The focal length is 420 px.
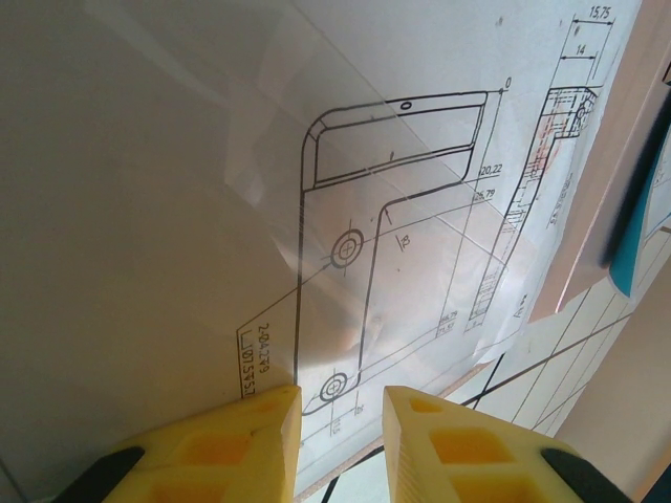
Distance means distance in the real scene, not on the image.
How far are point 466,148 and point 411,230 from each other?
0.85 inches

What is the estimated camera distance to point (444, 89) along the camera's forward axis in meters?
0.079

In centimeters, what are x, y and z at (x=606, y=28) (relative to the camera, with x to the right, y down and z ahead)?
(7.1, -5.8, 10.6)

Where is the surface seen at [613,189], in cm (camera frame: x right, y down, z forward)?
(11.6, -2.7, 16.9)

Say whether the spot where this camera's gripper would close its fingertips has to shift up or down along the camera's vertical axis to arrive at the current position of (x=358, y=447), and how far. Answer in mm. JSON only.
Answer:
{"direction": "down", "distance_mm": 25}

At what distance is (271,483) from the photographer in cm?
6.0

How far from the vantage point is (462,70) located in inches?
3.14

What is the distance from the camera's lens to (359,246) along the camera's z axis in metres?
0.084

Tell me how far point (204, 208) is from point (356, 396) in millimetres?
72

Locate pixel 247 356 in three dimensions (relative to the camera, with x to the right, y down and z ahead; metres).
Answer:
(-0.016, 0.019, 0.077)

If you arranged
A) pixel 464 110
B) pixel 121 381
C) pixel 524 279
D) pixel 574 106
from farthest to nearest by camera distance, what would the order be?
pixel 524 279
pixel 574 106
pixel 464 110
pixel 121 381

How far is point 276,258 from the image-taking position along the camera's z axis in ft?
0.232

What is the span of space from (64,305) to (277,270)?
3.2cm

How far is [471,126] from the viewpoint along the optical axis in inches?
3.51

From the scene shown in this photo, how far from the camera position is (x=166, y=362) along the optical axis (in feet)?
0.215

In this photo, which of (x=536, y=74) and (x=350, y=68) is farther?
(x=536, y=74)

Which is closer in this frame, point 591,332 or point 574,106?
point 574,106

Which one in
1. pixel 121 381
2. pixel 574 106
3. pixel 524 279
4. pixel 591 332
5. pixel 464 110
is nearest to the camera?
pixel 121 381

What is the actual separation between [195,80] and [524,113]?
8.2 centimetres

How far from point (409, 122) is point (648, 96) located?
128 mm

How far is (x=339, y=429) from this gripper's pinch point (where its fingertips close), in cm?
2.3

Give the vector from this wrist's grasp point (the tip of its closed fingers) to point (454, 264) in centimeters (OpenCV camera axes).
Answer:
(3.1, -3.1, 1.7)

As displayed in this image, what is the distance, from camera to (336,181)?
7.2 centimetres

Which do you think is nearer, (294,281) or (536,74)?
(294,281)

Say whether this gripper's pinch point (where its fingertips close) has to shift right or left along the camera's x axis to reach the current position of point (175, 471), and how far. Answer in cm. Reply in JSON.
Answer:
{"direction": "left", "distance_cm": 2.4}

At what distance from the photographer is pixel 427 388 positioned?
14.0 centimetres

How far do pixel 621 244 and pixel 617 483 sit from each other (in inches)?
20.26
